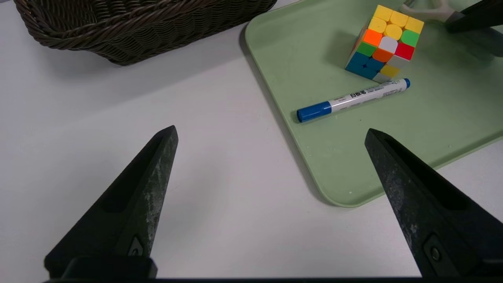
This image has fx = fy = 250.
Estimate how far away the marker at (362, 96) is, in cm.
31.0
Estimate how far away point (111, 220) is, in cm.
6.9
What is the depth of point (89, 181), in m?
0.289
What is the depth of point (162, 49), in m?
0.324
